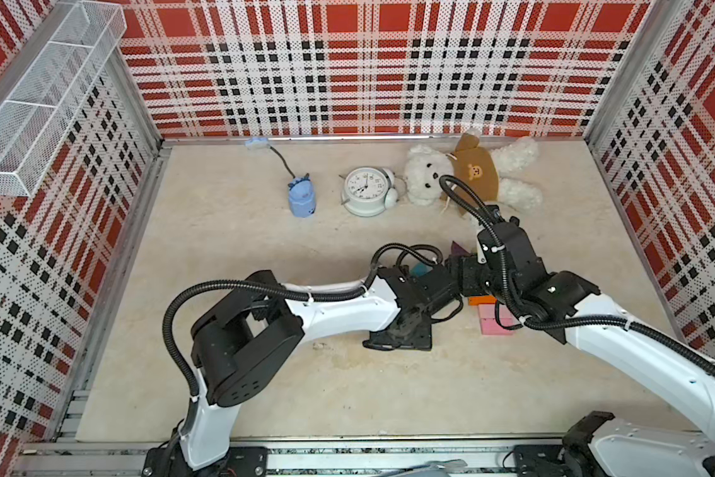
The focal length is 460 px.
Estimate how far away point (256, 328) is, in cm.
53.2
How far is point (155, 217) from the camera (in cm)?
108.5
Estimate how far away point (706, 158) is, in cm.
87.3
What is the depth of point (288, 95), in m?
1.186
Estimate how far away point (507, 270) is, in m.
0.625
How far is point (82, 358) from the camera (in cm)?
91.6
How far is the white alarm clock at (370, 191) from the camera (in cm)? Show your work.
Actual size ≈ 13.0 cm
Edge pixels: (342, 191), (398, 191)
Size in pixels = 398 - 342 = 56 px
Depth = focal length · actual size / size in pixels = 460 · 13.0 / 56 = 106.8 cm
